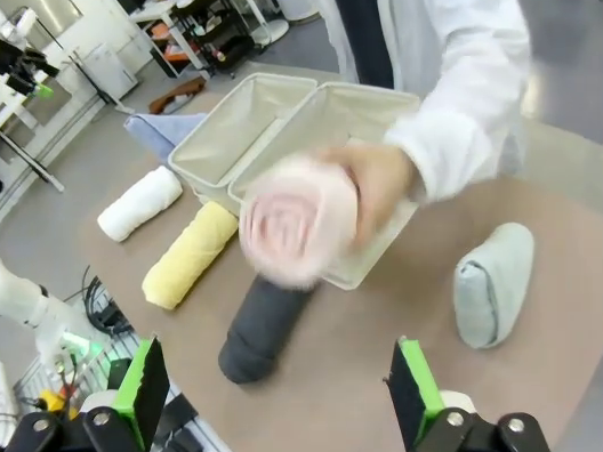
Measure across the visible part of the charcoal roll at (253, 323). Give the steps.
Real span ≈ 8.5 cm
Edge pixels: (236, 314), (287, 341)
Span in the image = sqrt((287 - 236)^2 + (341 - 314)^2) = 58 px
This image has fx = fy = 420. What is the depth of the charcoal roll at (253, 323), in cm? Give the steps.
Distance = focal length * real span / span in the image = 420 * 8.5 / 58 = 61.6 cm
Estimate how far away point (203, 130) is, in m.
0.849
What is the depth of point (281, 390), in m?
0.571
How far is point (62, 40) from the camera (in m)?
3.610
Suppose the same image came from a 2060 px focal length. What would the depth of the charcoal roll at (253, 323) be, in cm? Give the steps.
Distance = focal length * real span / span in the image = 2060 * 8.5 / 58 = 301.9 cm
